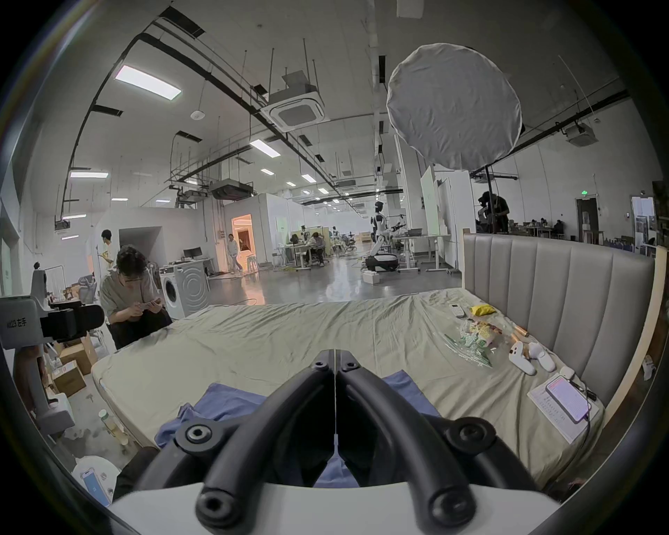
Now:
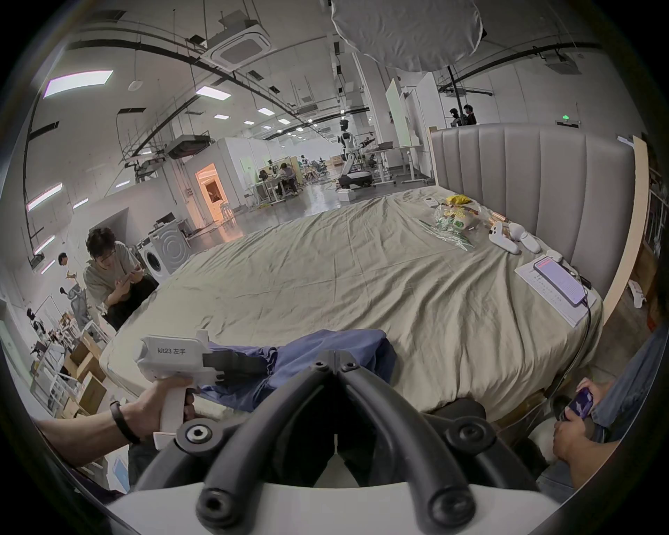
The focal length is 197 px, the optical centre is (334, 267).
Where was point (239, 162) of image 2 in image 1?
[275, 220]
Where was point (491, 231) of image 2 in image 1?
[512, 351]
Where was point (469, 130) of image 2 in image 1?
[503, 239]
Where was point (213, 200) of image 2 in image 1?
[242, 248]
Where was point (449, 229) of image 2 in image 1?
[472, 347]
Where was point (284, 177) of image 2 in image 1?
[314, 246]
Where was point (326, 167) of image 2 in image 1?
[354, 242]
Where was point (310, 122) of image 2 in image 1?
[347, 196]
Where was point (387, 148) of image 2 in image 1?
[416, 235]
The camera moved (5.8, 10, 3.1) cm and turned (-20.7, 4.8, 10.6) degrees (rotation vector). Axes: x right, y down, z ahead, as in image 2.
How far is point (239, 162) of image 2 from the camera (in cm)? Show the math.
Same point in image 1: (275, 220)
Lens distortion: too large to triangulate
Estimated depth ≈ 613.0 cm
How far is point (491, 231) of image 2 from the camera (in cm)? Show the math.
Same point in image 1: (512, 351)
Lens distortion: too large to triangulate
Estimated depth ≈ 47.2 cm
